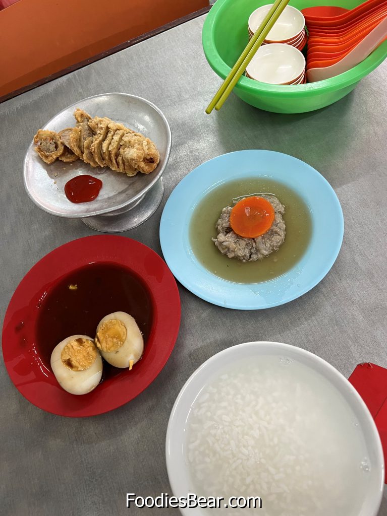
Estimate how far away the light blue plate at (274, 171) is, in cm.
45.2
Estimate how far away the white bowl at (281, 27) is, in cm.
52.5
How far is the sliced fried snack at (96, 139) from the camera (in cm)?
47.9
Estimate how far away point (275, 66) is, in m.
0.51
